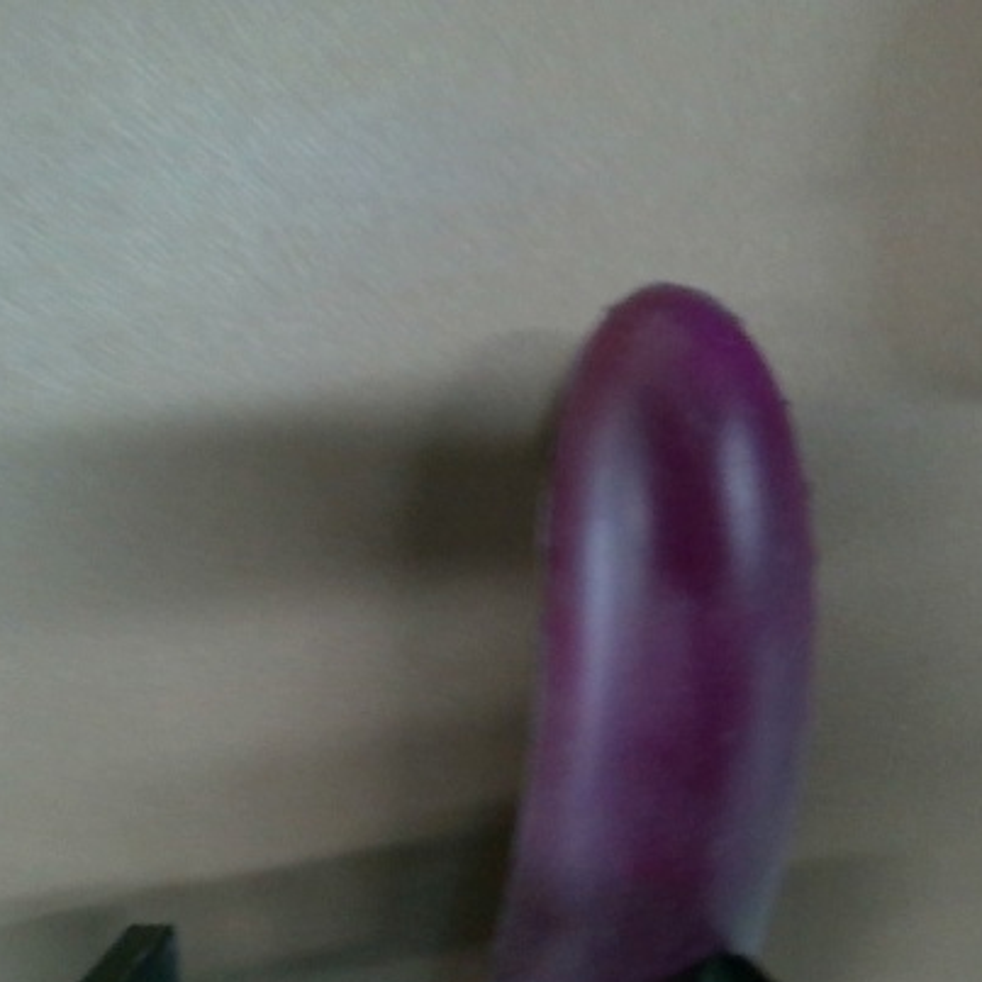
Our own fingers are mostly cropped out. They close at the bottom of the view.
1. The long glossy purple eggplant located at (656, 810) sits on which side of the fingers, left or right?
Right.
